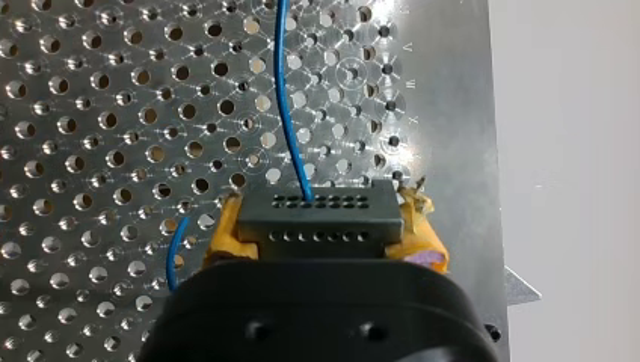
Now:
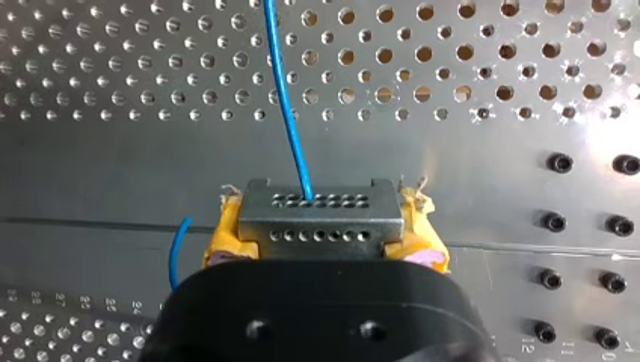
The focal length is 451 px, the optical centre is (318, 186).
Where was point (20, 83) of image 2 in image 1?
out of view
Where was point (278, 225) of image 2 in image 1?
moved
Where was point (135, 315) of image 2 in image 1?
out of view
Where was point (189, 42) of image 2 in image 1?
out of view
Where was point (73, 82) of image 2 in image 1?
out of view
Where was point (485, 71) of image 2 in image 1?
out of view
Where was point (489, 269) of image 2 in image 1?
out of view
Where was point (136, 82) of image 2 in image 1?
out of view
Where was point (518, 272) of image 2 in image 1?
out of view
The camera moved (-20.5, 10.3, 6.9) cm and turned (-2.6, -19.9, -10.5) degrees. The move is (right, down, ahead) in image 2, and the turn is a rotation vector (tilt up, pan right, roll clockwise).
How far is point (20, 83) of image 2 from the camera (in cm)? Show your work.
Match in image 1: out of view, so can't triangulate
Depth ≈ 29.1 cm
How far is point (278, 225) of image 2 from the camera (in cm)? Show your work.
Match in image 1: it moved, so can't triangulate
Depth ≈ 11.8 cm
